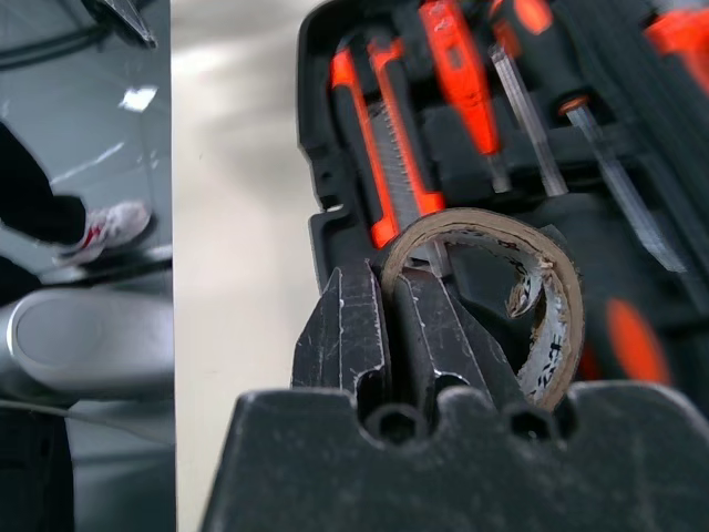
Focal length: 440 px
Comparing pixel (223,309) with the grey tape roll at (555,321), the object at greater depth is pixel (223,309).
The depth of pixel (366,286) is 8.3 centimetres.
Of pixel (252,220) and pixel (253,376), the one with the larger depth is pixel (252,220).
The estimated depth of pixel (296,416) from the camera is 5.7 centimetres.
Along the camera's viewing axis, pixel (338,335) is 6.9 centimetres out.
